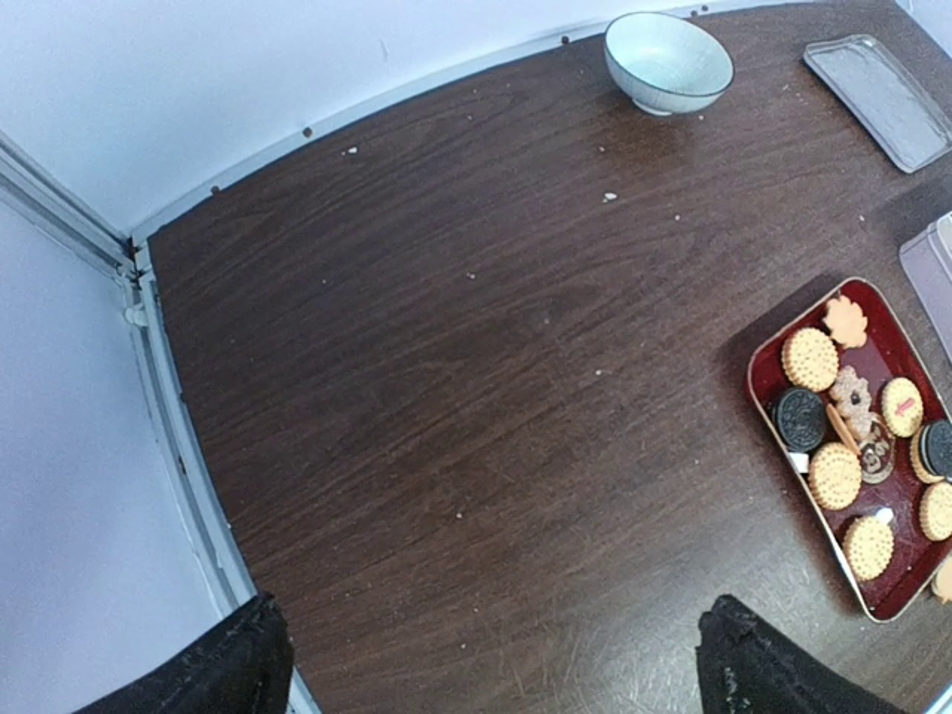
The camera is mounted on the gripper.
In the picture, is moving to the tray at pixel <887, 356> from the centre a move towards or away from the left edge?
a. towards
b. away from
b
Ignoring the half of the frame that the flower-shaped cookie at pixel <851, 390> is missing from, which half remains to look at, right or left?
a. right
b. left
a
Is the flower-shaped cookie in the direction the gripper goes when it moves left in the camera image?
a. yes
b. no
b
